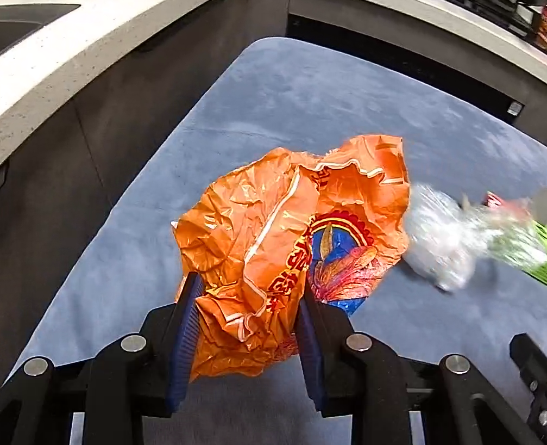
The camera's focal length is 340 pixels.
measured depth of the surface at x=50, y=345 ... 170 mm
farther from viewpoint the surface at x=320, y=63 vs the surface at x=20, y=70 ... the surface at x=320, y=63
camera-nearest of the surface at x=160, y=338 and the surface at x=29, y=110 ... the surface at x=160, y=338
